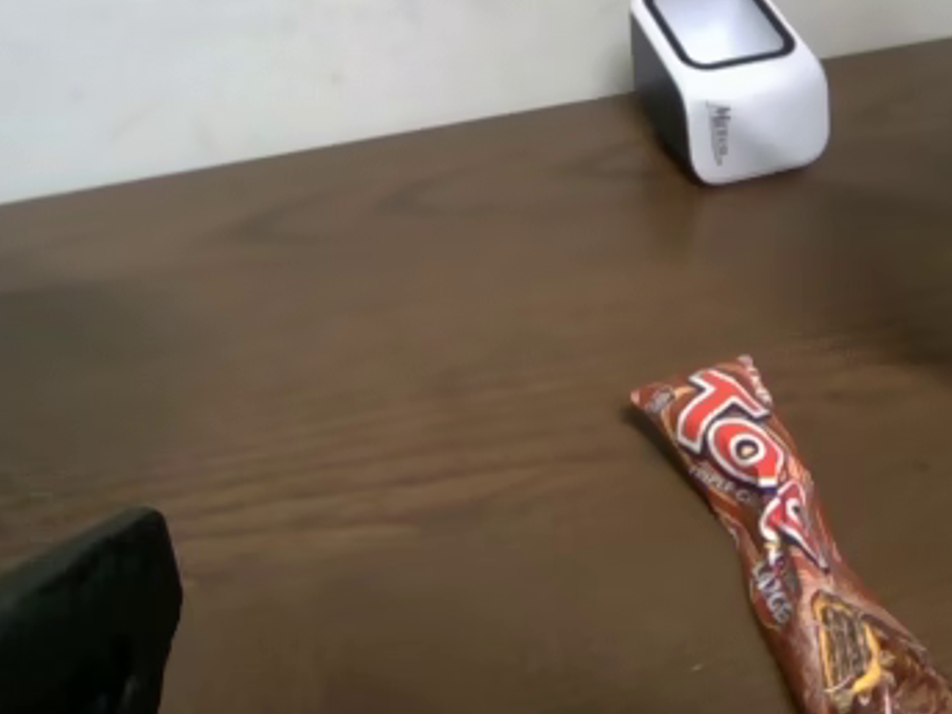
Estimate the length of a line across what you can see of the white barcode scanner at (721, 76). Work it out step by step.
Real span ≈ 10.7 cm
Edge pixels: (640, 93), (816, 58)
Span in the image = √((816 - 640)² + (93 - 58)²) = 179 px
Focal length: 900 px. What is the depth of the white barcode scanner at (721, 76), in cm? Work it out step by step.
Distance = focal length × real span / span in the image = 900 × 10.7 / 179 = 53.8 cm
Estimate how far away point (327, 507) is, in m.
0.329
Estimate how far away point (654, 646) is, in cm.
27.2
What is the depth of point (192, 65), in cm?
55.0
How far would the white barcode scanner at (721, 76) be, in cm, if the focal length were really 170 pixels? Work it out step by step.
Distance = focal length × real span / span in the image = 170 × 10.7 / 179 = 10.2 cm
